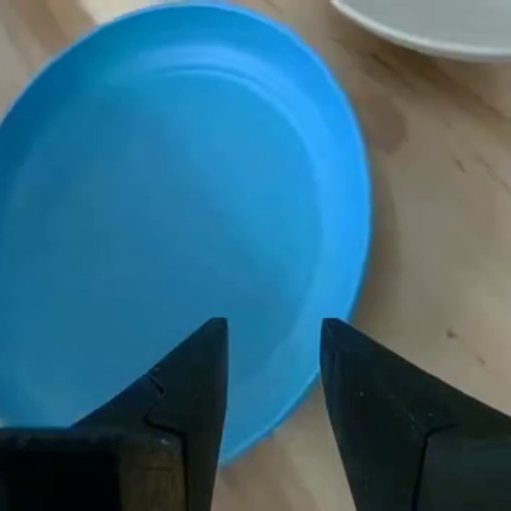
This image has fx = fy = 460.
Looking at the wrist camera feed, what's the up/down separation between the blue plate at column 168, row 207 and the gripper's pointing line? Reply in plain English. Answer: The end-effector-frame vertical offset from the gripper line to the blue plate comes out to 0.6 cm up.
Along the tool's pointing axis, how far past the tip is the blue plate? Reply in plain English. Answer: Along the tool axis, the blue plate sits beyond the tool tip by 10.7 cm.
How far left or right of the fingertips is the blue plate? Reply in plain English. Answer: The side-to-side move that centers the gripper on the blue plate is 4.2 cm to the left.
